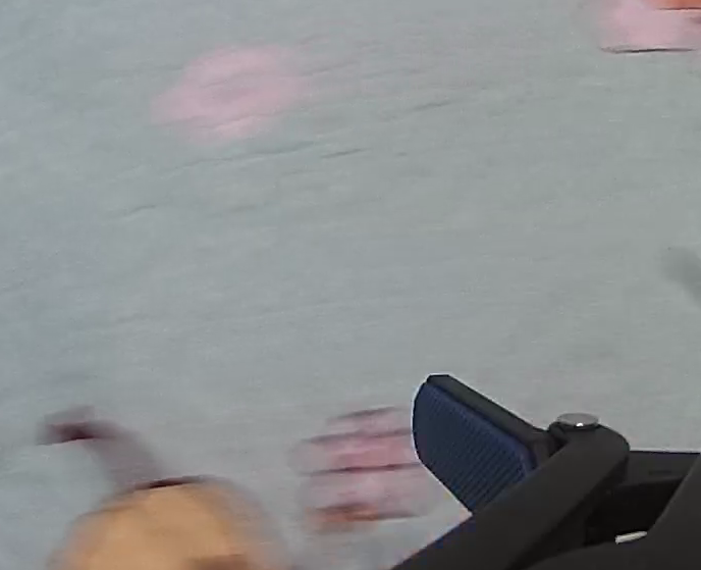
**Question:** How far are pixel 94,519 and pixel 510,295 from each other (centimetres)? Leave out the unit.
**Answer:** 14.3

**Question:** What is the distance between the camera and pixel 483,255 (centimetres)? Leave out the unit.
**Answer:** 25.1

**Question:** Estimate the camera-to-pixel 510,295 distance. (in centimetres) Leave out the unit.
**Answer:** 24.2

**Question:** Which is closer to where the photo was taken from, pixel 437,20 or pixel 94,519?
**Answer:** pixel 94,519

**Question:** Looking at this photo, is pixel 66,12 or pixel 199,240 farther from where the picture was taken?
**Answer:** pixel 66,12

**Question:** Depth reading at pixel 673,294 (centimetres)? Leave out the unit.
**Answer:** 24.4

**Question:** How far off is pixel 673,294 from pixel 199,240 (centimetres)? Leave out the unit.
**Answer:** 16.4

